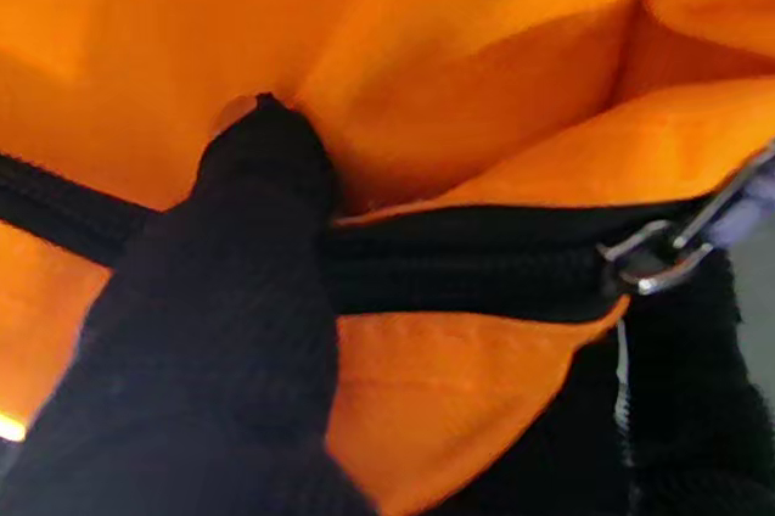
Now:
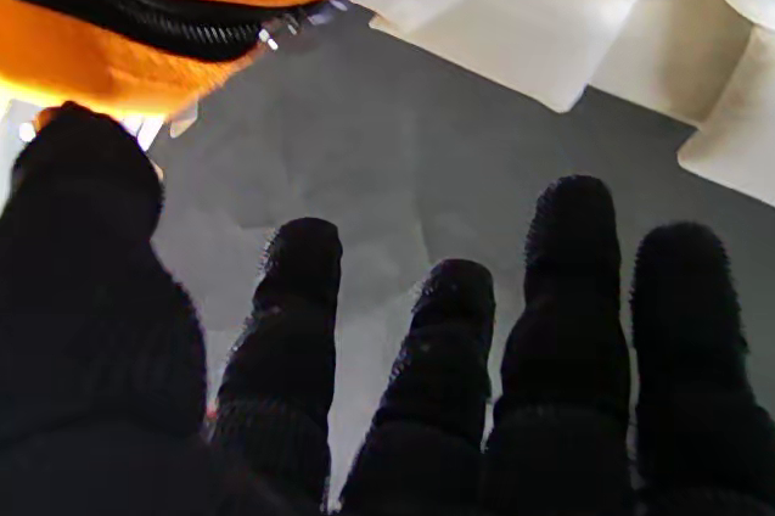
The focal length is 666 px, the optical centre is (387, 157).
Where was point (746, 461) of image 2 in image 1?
on the gripper
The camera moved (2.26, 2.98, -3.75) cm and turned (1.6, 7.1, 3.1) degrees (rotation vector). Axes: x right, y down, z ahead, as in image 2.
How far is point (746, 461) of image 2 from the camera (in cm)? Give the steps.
Match in image 1: it moves with the camera, so can't triangulate
Depth ≈ 10.0 cm
